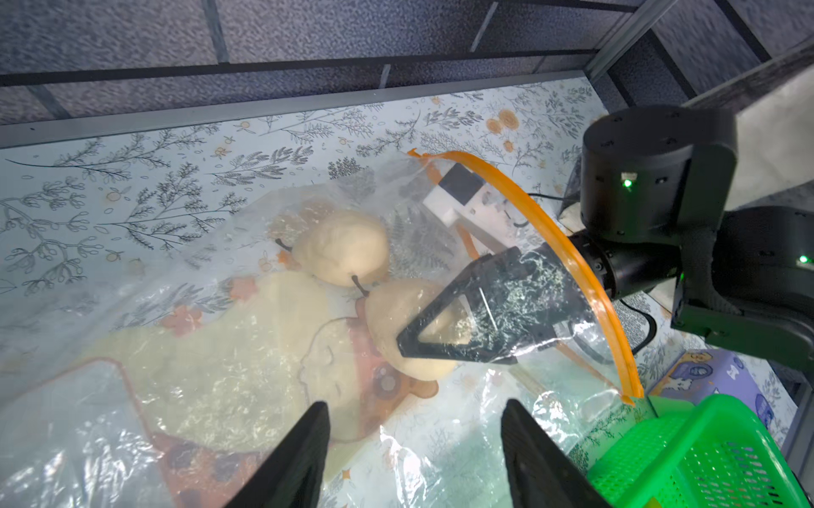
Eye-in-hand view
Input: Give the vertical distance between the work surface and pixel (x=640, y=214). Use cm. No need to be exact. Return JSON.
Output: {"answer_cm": 21}
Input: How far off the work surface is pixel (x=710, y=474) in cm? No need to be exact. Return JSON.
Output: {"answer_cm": 3}
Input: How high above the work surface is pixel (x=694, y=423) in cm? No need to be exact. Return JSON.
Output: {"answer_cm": 9}
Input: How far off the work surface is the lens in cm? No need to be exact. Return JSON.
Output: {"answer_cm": 30}
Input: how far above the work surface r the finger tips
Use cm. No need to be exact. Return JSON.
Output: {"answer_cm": 20}
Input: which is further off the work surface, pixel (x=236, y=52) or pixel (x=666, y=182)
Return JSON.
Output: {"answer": "pixel (x=666, y=182)"}
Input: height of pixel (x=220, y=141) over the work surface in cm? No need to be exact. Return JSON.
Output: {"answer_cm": 0}
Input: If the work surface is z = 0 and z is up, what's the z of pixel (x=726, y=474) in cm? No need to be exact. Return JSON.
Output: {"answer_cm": 5}
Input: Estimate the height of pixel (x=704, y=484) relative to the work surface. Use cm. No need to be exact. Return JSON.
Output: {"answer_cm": 2}
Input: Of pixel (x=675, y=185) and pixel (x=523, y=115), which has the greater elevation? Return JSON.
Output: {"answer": "pixel (x=675, y=185)"}
